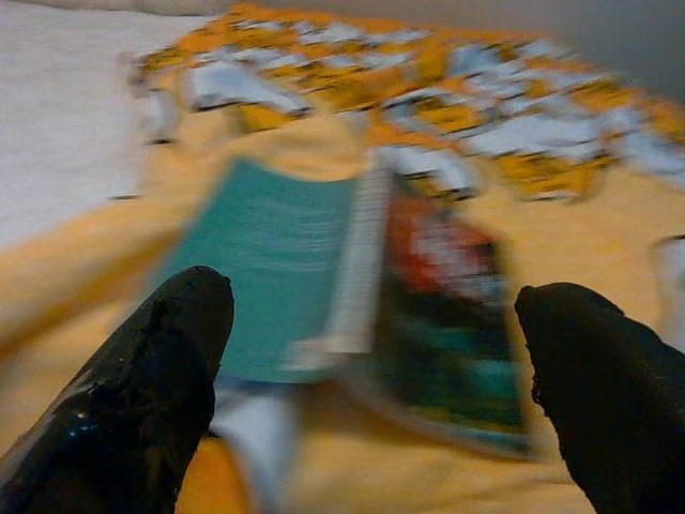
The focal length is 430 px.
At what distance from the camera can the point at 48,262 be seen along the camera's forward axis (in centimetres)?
25.7

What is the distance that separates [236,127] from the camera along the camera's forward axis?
1.363ft

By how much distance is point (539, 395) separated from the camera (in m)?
0.094

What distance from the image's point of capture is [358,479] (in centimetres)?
21.7

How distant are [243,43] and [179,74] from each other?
0.522 meters

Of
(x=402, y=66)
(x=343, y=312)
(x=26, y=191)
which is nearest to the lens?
(x=343, y=312)

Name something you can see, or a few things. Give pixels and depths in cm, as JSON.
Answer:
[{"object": "red-and-dark cover", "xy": [448, 321], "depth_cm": 26.5}]

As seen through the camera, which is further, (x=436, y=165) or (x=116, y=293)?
(x=436, y=165)

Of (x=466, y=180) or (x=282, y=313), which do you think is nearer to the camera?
(x=282, y=313)

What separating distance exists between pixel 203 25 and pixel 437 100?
0.664m

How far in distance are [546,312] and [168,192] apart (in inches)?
10.91

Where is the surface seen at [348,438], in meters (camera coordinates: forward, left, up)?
(0.223, -0.003, -0.095)

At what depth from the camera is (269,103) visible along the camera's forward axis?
0.478 metres

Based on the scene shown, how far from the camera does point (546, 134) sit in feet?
1.867

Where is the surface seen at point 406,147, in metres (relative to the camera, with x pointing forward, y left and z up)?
(0.502, -0.075, 0.124)

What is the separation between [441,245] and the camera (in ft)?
1.057

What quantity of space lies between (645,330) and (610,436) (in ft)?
0.062

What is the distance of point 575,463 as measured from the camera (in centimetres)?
7.9
